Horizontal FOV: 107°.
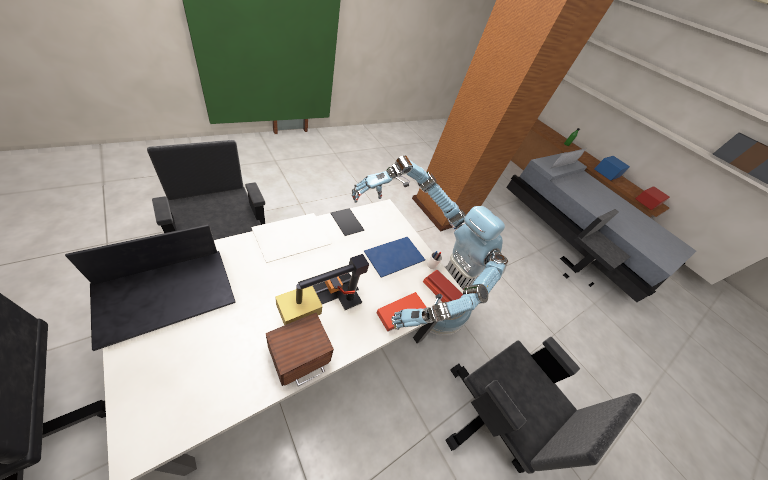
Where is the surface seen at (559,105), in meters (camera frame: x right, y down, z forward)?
(2.708, -2.076, 4.451)

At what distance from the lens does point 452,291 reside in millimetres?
1783

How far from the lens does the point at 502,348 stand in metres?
2.539

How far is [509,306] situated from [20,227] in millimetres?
4204

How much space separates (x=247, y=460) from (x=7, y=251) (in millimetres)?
2348

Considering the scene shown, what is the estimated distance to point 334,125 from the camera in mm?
4341

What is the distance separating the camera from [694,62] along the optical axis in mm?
3223

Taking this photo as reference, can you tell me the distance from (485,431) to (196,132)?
13.761ft

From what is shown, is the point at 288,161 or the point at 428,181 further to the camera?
the point at 288,161

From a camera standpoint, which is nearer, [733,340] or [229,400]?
[229,400]

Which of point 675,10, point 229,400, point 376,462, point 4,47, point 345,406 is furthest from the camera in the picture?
point 675,10

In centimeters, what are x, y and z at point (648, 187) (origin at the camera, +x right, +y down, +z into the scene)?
(351.3, -69.7, 383.1)

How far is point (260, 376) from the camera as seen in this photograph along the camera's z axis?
4.293 ft

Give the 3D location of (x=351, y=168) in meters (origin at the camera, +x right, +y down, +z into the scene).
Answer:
(-0.424, -0.933, 3.762)

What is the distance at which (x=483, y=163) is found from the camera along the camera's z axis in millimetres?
2781

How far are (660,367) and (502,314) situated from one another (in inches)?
64.19

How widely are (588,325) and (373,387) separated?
2.333 meters

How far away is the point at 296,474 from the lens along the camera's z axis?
1.682 metres

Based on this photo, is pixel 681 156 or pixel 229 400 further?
pixel 681 156

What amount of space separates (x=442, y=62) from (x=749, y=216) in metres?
4.232

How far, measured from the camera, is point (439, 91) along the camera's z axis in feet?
16.178

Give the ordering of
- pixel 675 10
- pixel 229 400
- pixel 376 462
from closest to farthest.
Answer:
pixel 229 400
pixel 376 462
pixel 675 10

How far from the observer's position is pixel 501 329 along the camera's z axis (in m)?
2.667
